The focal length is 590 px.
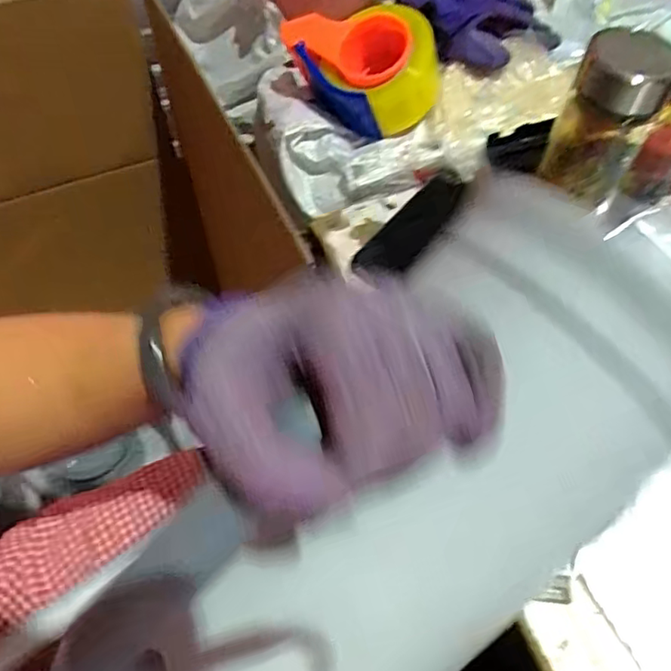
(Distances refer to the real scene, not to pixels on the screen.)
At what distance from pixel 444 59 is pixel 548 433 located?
526 mm

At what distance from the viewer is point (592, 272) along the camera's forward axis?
0.232 metres

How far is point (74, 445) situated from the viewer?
335mm

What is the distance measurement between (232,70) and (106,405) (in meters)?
0.699

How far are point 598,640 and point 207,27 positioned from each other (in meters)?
0.887

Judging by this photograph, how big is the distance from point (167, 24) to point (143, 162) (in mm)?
200

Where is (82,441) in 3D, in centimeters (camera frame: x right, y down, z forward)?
(-14.3, 6.0, 33.1)

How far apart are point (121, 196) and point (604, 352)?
893mm

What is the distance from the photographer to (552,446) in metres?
0.242

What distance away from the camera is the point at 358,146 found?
2.184ft

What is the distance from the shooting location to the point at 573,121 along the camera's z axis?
19.22 inches

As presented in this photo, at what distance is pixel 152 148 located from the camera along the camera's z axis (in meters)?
0.930

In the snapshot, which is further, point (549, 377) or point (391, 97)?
point (391, 97)

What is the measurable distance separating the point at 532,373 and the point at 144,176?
34.17 inches

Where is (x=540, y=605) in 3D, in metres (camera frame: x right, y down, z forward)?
(0.145, 0.192, 0.406)

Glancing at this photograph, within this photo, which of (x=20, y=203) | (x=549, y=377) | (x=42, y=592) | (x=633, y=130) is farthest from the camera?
(x=20, y=203)

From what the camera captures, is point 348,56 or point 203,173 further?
point 203,173

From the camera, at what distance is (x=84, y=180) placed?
0.944 meters

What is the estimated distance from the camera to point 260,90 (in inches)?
28.66

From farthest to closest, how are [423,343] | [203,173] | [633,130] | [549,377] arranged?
[203,173] > [633,130] > [549,377] > [423,343]

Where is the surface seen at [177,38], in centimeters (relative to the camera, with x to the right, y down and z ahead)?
(-23.3, -43.8, 89.2)

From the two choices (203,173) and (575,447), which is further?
(203,173)

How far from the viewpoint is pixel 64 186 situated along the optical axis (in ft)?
3.077
